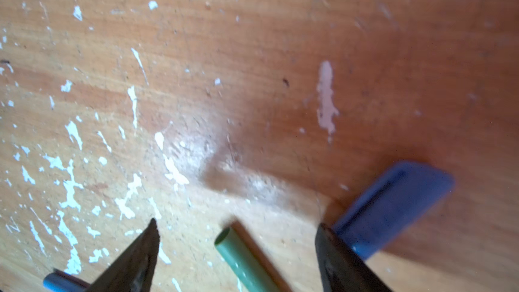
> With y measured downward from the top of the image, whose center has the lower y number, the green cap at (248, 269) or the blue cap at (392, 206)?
the blue cap
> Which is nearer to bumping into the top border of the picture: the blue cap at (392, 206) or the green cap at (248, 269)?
the blue cap
